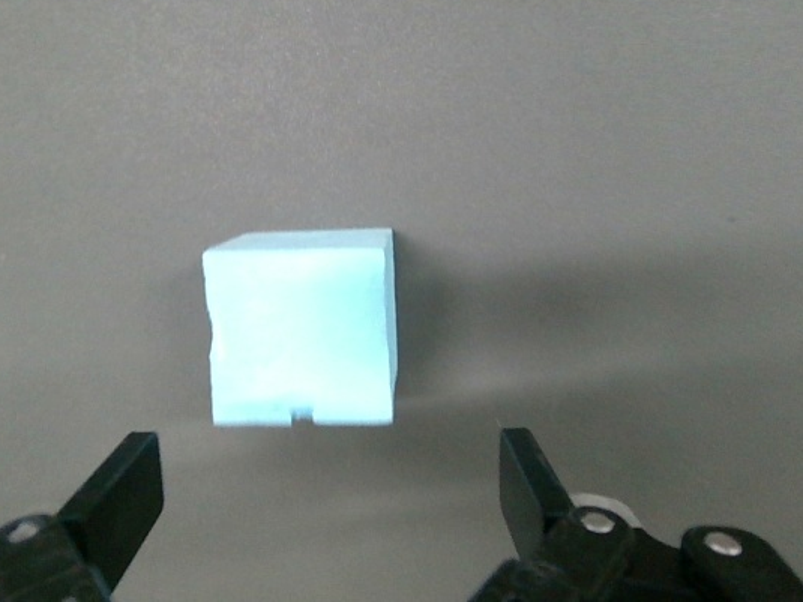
Operator: In the hand cam, gripper up or down to aim squarely at the blue block @ (302,328)? Format: JSON
Robot: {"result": "up"}
Operator: Need the left-right offset of the blue block @ (302,328) wrt the fingertips. Measure in centimetres. Format: JSON Count right as positive.
Robot: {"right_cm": -1.2}
